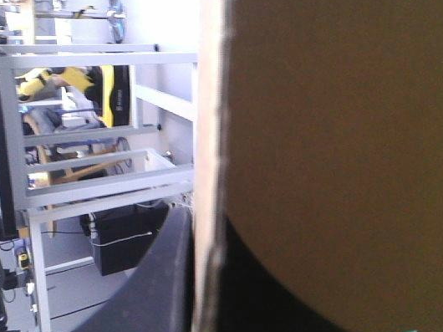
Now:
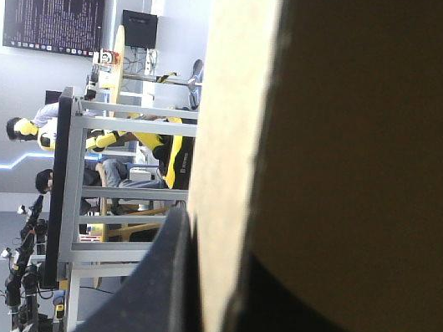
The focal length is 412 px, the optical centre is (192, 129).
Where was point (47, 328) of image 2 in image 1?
[12, 280]
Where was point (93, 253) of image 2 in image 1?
[47, 197]
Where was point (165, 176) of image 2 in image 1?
[101, 117]
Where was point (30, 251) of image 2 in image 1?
out of view
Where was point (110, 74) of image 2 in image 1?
[20, 14]
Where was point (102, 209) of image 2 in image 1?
[42, 159]
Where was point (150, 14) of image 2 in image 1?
out of view
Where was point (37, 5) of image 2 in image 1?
out of view
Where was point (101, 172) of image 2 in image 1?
[31, 123]
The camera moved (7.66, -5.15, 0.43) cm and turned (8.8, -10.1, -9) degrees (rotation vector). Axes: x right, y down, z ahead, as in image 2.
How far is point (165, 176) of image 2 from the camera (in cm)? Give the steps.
Match in image 1: (101, 117)
Lens distortion: small
Without the rotation = (101, 117) rotated by (-8.8, 10.1, 9) degrees = (173, 172)
Parallax in x = 173 - 165 = 8 px, too small to triangulate
Estimated depth ~ 358.9 cm
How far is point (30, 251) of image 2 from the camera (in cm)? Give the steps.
Match in image 1: out of view, so can't triangulate
Estimated depth ~ 202.3 cm
